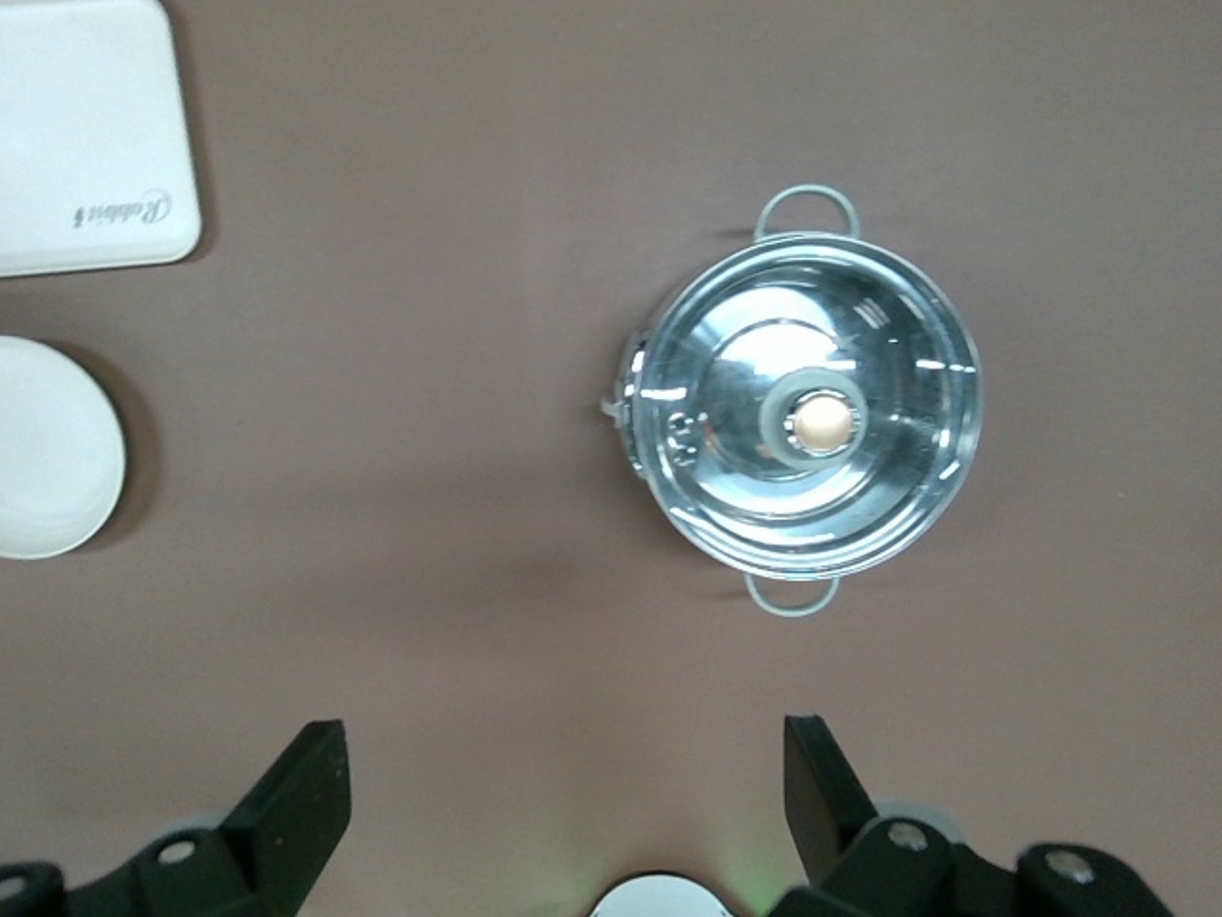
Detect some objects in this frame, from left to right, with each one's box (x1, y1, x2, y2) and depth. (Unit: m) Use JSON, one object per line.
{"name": "white plate", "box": [0, 336, 126, 560], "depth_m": 0.658}
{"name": "white cutting board", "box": [0, 0, 200, 277], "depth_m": 0.624}
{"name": "silver pot with lid", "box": [603, 185, 983, 617], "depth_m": 0.462}
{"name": "white round object", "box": [794, 394, 853, 455], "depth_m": 0.461}

